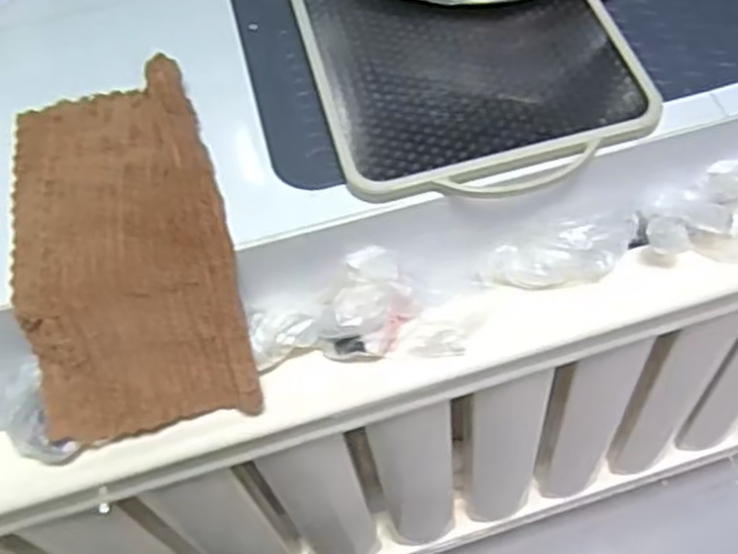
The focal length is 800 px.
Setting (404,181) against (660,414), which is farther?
(660,414)

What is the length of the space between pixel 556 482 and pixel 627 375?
0.938ft

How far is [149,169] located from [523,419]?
440 millimetres

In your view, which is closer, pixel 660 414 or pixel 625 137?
pixel 625 137

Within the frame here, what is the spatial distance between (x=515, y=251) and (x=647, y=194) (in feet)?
0.403

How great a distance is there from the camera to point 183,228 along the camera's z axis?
0.568m

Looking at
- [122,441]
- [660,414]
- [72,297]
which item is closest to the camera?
[72,297]

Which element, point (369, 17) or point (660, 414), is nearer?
point (369, 17)

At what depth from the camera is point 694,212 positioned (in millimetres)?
622

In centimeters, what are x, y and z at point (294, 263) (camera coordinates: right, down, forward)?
(-6.1, -1.2, 66.1)

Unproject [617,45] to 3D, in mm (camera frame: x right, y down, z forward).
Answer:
(198, -185, 616)

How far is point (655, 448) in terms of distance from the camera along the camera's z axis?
3.321 ft

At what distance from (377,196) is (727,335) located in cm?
41.5

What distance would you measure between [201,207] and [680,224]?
0.375 m

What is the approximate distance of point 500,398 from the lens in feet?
2.432

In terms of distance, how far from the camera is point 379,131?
589mm

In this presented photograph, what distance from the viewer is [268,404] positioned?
622 millimetres

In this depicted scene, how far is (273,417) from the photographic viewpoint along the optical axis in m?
0.623

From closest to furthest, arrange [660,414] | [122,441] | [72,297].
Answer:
[72,297] < [122,441] < [660,414]

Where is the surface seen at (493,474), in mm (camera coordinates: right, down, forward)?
(139, 219, 888)

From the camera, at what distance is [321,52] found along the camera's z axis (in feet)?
2.114

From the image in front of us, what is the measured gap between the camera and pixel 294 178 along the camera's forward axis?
595 mm

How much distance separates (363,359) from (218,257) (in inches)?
5.59
